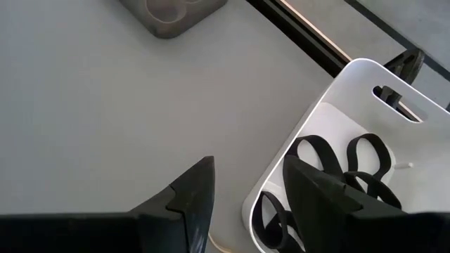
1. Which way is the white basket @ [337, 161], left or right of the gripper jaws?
Easy: right.
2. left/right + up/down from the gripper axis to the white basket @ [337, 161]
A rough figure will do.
Move the gripper 100 mm to the right and 60 mm down.
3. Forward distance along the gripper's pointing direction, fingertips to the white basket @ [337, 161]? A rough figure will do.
111 mm.
